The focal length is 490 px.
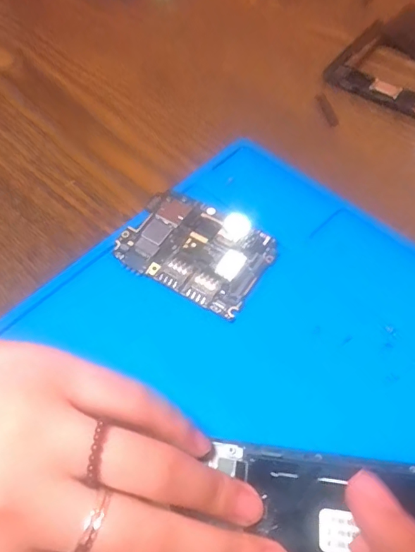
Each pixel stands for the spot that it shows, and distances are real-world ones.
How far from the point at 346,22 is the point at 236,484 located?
0.297 metres

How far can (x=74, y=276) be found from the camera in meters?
0.224

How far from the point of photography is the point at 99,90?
0.984ft

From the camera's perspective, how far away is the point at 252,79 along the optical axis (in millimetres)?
298

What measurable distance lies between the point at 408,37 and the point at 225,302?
222 millimetres

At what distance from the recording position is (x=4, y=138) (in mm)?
277

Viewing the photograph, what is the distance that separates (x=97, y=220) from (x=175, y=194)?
0.042 meters

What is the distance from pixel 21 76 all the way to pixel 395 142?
23.7 cm

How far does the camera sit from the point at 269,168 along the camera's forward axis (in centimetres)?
25.7

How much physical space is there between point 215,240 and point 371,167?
9.7 cm

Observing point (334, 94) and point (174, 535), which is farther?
point (334, 94)

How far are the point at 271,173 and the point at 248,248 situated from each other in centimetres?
5.3

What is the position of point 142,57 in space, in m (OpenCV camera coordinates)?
(-0.044, -0.146, 0.319)

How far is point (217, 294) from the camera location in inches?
8.36

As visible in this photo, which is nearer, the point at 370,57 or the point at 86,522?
the point at 86,522

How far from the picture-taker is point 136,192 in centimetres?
25.0

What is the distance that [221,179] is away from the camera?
25.1 cm

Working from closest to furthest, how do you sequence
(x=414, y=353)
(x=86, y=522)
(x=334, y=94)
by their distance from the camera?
(x=86, y=522) < (x=414, y=353) < (x=334, y=94)

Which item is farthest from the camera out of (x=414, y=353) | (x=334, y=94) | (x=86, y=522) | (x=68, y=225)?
(x=334, y=94)

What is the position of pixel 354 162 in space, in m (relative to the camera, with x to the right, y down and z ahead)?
(0.078, -0.061, 0.258)

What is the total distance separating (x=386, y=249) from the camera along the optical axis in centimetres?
22.4

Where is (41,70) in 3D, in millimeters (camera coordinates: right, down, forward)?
(-108, -134, 308)

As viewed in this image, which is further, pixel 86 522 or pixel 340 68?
pixel 340 68
